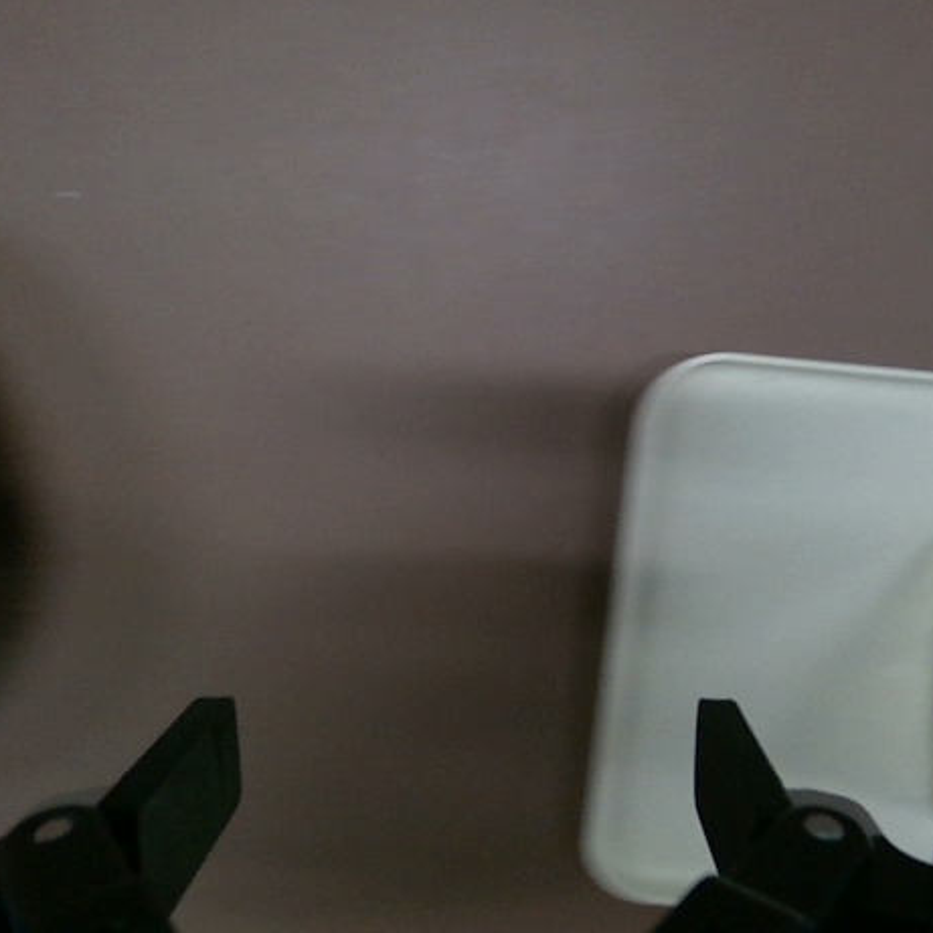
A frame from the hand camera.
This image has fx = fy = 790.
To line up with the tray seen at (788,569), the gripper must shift right.
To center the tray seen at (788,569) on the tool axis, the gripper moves 127 mm to the right and 28 mm down.
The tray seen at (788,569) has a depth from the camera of 347 mm.
